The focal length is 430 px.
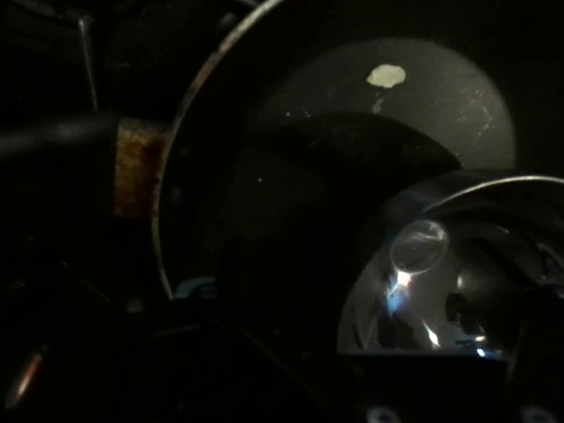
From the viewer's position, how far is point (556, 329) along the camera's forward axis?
0.096 meters

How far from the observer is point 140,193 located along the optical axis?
0.531 ft

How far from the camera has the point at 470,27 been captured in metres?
0.182

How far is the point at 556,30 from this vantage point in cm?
16.7

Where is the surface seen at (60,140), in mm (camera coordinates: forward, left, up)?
(149, 77, 25)

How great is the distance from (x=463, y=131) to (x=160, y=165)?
14.4 centimetres

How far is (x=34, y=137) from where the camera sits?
0.147m

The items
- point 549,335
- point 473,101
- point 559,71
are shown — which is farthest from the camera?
point 473,101

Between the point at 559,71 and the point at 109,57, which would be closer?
the point at 559,71

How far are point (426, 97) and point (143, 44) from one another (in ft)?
0.446

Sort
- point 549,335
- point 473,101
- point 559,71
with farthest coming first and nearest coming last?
point 473,101
point 559,71
point 549,335

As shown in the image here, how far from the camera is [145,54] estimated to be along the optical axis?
0.208 m

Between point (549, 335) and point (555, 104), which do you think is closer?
point (549, 335)

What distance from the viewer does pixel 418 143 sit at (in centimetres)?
21.0

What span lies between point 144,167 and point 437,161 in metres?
0.139

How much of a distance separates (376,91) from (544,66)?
67 millimetres

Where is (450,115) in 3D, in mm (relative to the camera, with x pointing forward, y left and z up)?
(206, -79, 45)

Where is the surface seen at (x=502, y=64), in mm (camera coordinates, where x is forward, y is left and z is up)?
(189, -95, 64)

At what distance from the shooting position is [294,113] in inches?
7.78

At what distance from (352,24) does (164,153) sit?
0.312ft

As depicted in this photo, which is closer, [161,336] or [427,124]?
[161,336]

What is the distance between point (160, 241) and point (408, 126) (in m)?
0.126

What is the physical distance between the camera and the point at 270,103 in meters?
0.193
